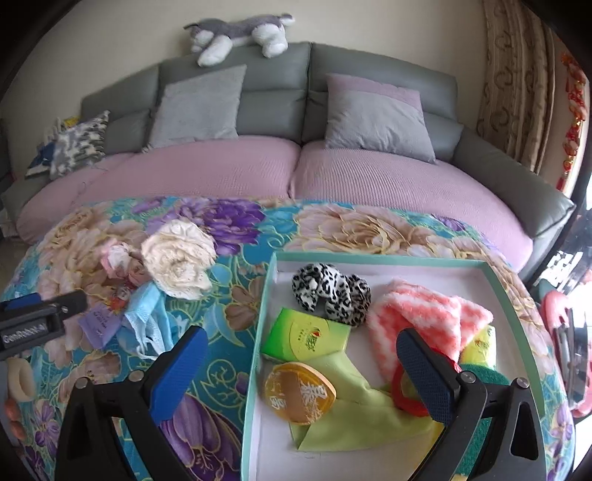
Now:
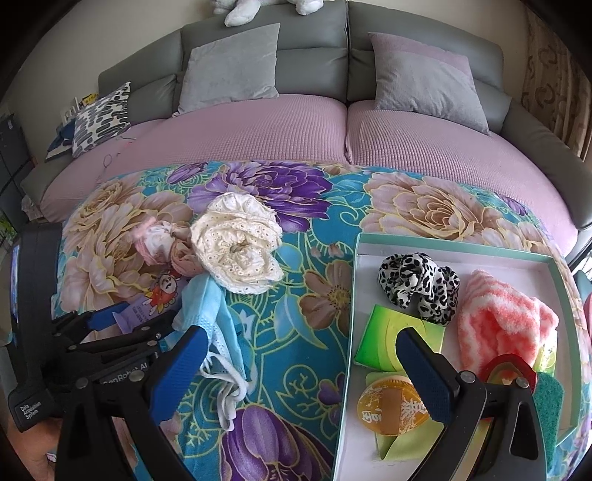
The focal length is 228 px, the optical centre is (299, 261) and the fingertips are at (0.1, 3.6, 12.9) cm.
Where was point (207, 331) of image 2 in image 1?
[143, 320]
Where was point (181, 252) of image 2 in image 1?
[136, 267]
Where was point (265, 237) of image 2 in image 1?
[199, 256]
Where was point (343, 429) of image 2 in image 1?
[257, 416]
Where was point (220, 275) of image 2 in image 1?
[160, 280]
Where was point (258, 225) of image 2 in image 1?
[194, 246]
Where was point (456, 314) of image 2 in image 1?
[365, 315]
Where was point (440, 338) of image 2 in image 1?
[344, 335]
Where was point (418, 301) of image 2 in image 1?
[324, 305]
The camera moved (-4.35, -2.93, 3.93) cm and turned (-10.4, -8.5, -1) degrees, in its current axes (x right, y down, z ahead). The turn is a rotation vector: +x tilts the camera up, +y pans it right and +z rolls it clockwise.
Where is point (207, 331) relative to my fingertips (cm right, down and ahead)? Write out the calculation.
Match in image 1: (143, 320)
Lens distortion: too large to triangulate
Depth by eye ≈ 12.4 cm
Right of the camera ≈ -5.5 cm
Down from the camera ≈ 4.2 cm
Offset = (right, down, depth) − fingertips = (-5.5, 4.2, 12.4) − (0.1, 3.6, 12.9) = (-5.6, 0.6, -0.5) cm
Between the fingers? no
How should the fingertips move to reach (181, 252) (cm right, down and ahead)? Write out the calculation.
Match in image 1: (136, 267)
Lens distortion: noticeable, but triangulation still works here
Corrected for the turn = (136, 267) rotated by (10.4, 8.5, 1) degrees = (181, 224)
Parallax in y = 224 − 252 = -28 px
Pixels from centre = 224 − 261 = -37 px
Depth = (focal length × move down − pixels from centre × move ahead) ÷ parallax = (228 × (-2.93) − (-37) × 3.93) ÷ (-28) = (-668.04 − (-145.41)) ÷ (-28) = -522.63 ÷ (-28) = 18.7 cm
Right of the camera ≈ -10.7 cm
Down from the camera ≈ -0.8 cm
Offset = (right, down, depth) − fingertips = (-10.7, -0.8, 18.7) − (0.1, 3.6, 12.9) = (-10.8, -4.4, 5.8) cm
Between the fingers? no
